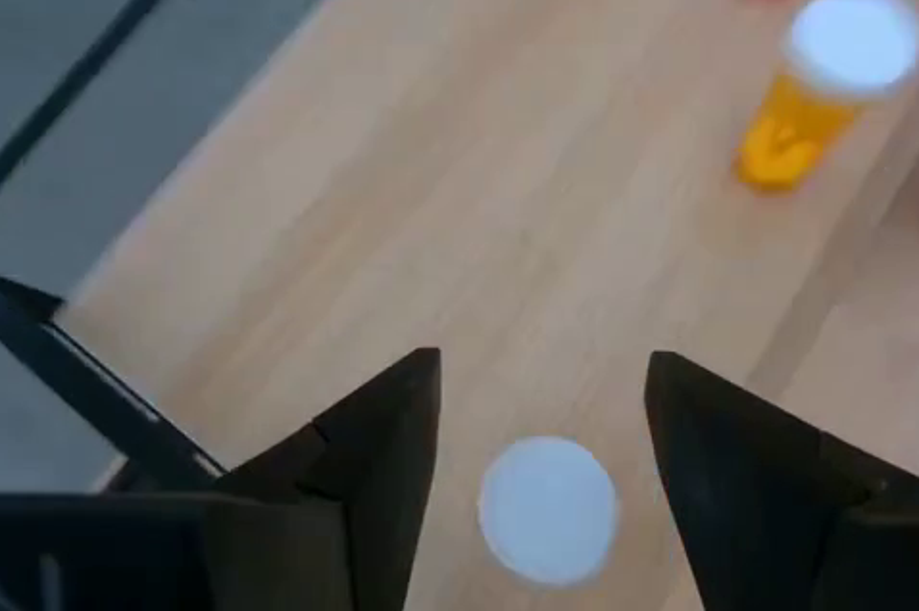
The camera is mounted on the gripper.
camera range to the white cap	4.6 inches
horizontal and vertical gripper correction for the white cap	0.0 inches to the right and 1.0 inches down
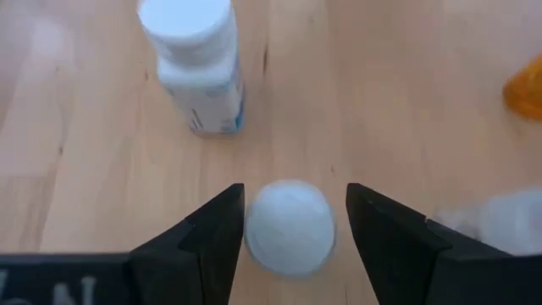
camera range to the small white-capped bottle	3.7 inches
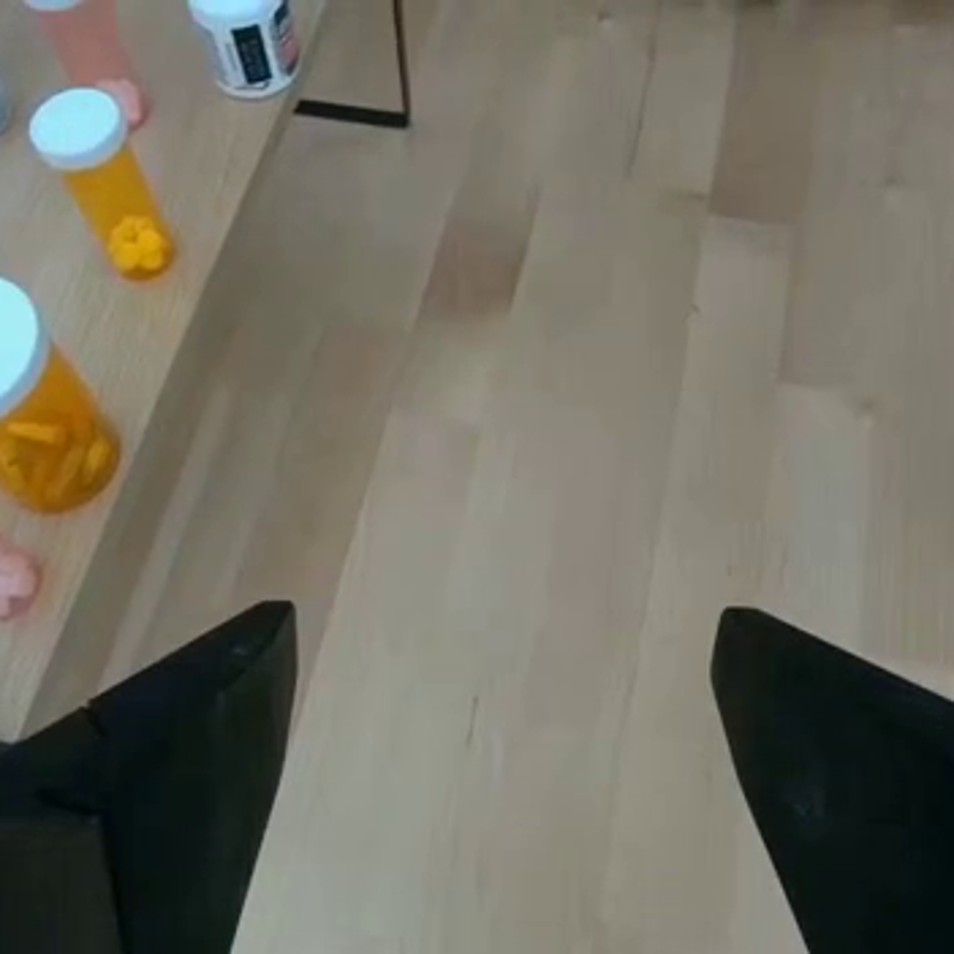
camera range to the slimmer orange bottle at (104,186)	10.6 inches
